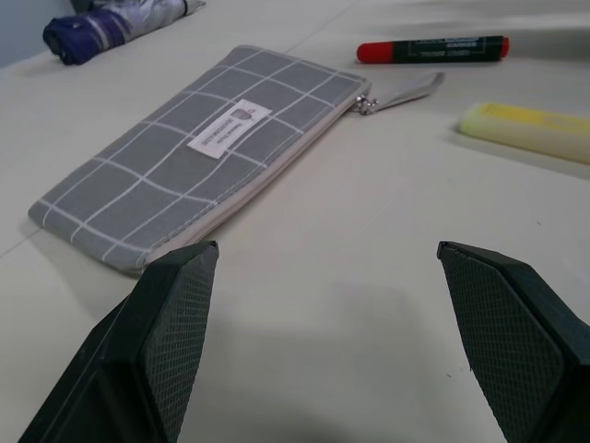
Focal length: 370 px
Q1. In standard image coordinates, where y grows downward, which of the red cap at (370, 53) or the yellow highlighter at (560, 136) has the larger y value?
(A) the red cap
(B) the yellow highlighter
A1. (B)

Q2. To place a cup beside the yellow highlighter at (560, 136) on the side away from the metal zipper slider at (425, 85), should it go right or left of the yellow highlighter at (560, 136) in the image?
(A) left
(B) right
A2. (B)

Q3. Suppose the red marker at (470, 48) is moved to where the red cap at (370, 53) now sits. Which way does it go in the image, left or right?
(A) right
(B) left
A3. (B)

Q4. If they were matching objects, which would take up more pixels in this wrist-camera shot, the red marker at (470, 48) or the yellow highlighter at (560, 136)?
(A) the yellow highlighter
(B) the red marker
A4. (A)

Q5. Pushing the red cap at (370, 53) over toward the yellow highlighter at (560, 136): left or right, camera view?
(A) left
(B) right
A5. (B)

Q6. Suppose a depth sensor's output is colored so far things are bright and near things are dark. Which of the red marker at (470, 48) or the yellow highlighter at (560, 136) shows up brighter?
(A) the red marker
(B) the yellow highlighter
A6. (A)

